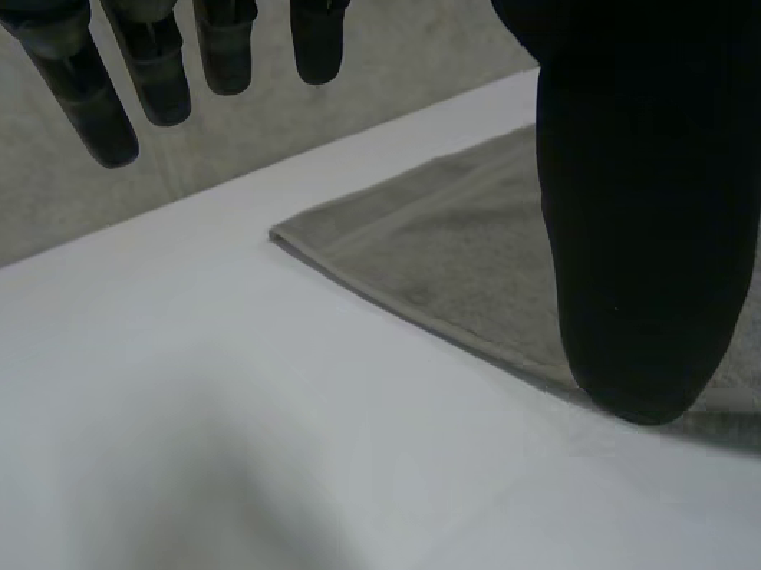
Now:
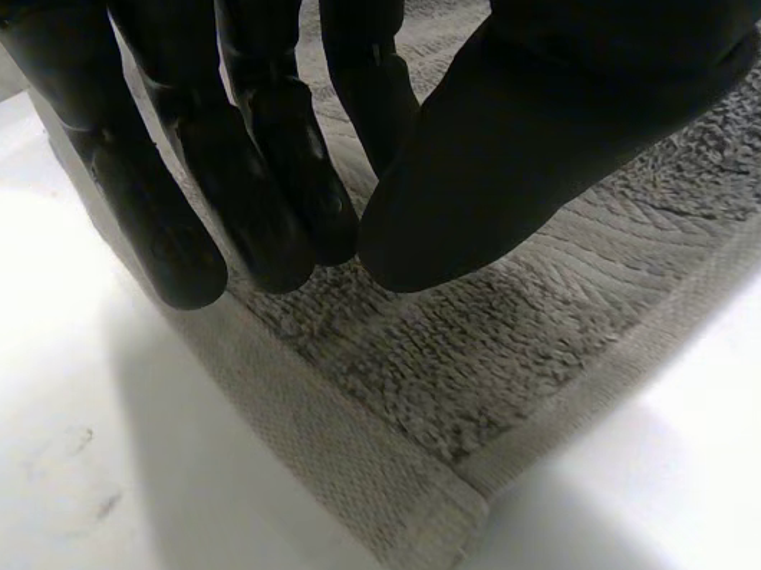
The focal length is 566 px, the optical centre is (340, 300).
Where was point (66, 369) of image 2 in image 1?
out of view
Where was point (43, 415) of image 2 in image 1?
out of view
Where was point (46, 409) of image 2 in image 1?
out of view
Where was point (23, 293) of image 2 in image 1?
out of view
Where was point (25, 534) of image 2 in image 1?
out of view
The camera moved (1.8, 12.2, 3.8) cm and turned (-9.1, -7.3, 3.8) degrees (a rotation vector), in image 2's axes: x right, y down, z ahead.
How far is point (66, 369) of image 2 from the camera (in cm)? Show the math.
Same point in image 1: out of view, so can't triangulate
Depth ≈ 16.5 cm
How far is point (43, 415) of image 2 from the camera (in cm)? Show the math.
Same point in image 1: out of view, so can't triangulate
Depth ≈ 15.2 cm
